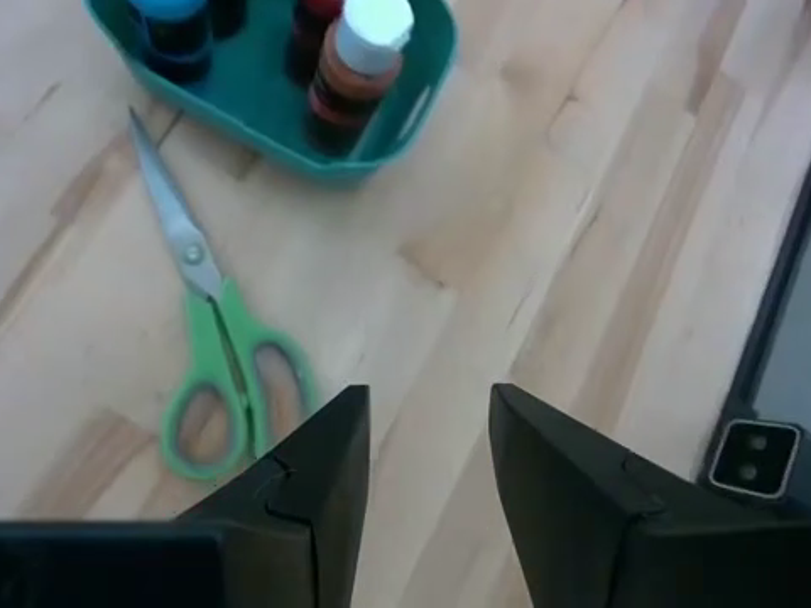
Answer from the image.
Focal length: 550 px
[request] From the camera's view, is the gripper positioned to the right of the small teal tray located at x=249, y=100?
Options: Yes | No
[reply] Yes
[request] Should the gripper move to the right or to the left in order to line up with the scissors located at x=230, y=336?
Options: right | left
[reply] left
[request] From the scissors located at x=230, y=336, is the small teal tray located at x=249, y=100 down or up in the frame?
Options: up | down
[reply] up
